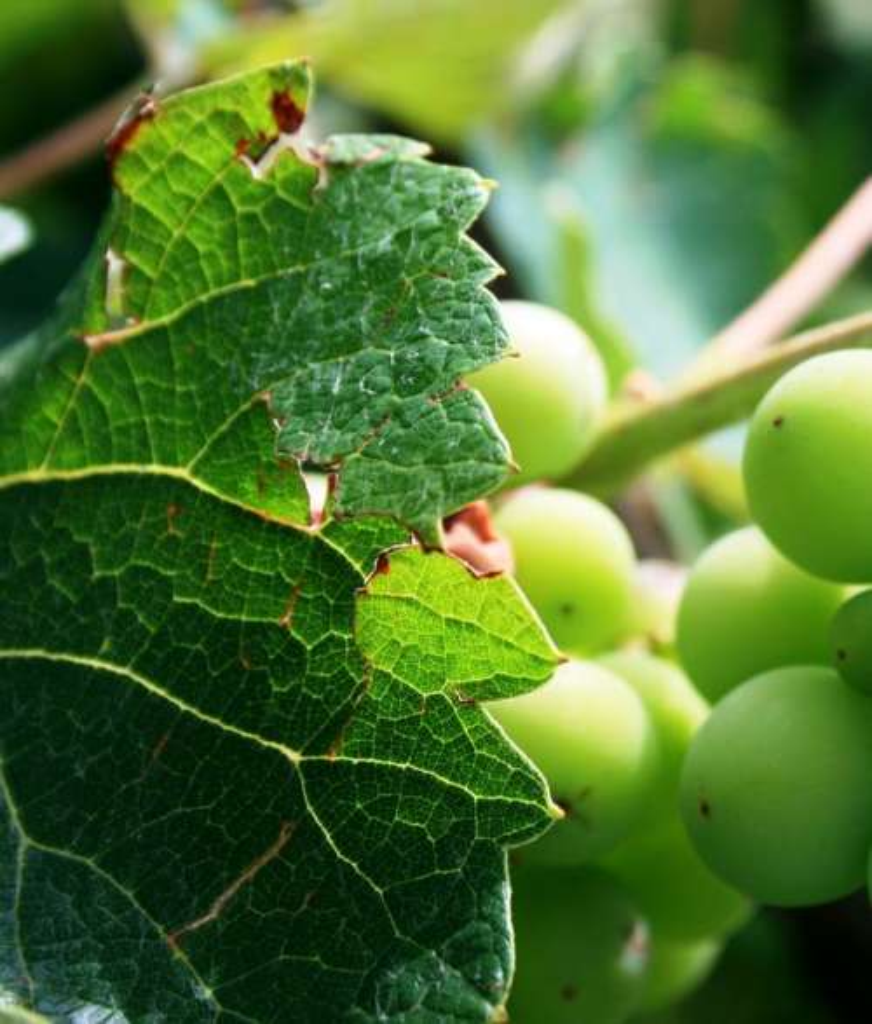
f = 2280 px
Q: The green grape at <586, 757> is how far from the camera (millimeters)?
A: 177 millimetres.
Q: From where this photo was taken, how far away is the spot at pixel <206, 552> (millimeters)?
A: 170 millimetres.
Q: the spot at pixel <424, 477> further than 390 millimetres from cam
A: No.
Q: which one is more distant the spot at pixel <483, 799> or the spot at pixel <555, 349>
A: The spot at pixel <555, 349>.
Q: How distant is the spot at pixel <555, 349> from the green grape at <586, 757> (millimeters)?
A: 34 millimetres.
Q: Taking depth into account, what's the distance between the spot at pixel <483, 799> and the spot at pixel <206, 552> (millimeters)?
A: 28 millimetres.
